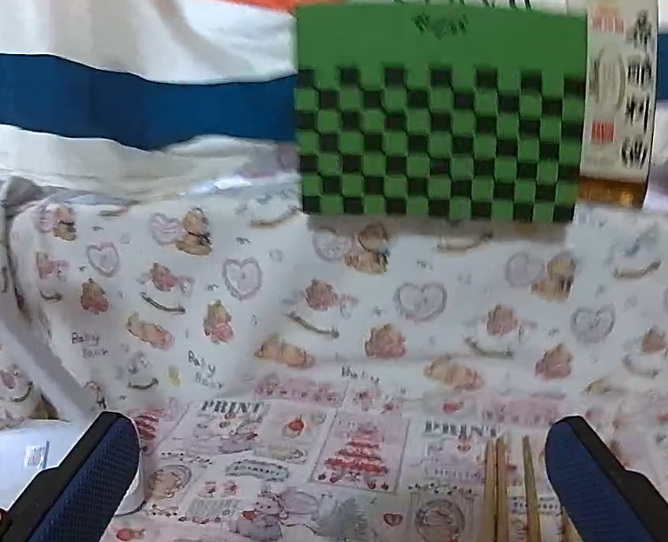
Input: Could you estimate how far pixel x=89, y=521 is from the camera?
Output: About 7.6 cm
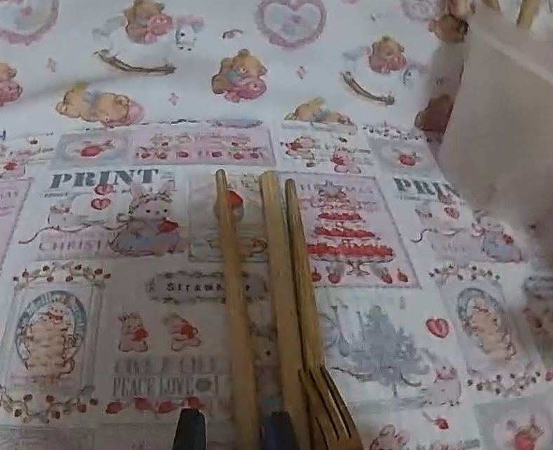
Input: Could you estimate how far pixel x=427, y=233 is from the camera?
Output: About 20.3 cm
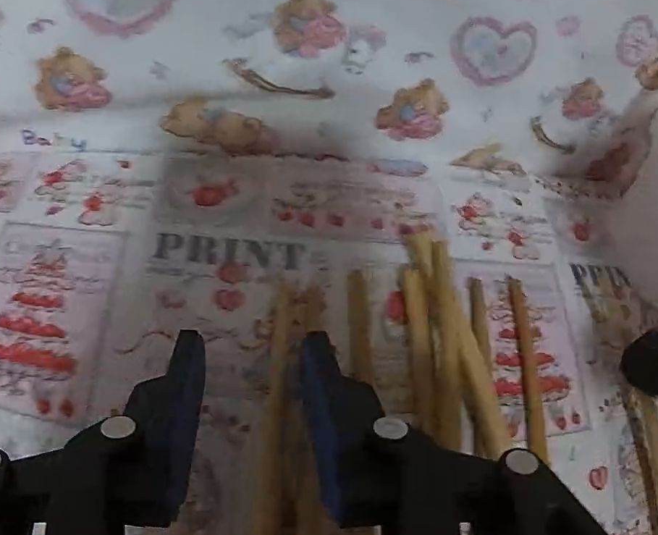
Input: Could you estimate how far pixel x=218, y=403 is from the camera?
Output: About 12.7 cm
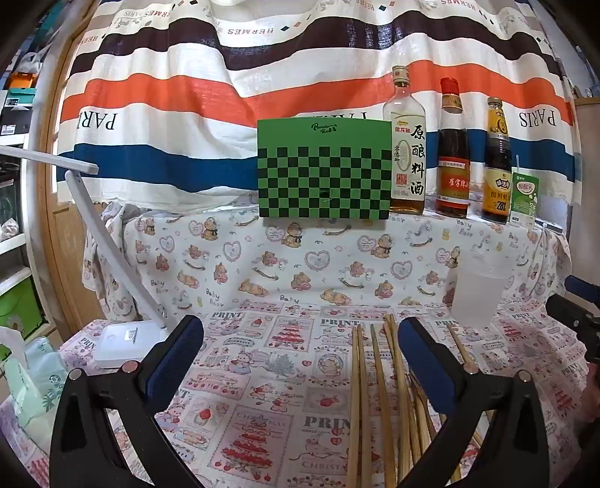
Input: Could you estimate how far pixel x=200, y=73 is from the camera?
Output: About 25.9 cm
